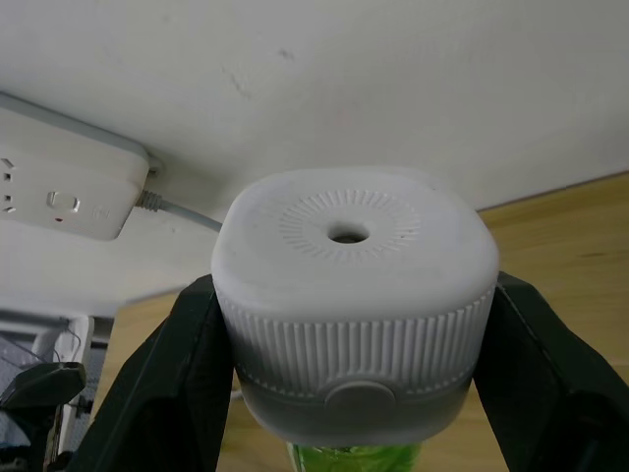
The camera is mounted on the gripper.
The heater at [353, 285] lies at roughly 6.5 cm from the camera.
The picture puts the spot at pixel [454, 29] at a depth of 14.7 cm.
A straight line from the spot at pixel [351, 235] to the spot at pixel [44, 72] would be 17.4 cm long.
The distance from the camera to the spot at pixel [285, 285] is 6.6 cm.
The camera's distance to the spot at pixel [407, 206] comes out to 8.8 cm.
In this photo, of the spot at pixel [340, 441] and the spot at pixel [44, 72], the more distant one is the spot at pixel [44, 72].
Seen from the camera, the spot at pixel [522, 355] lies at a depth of 6.7 cm.
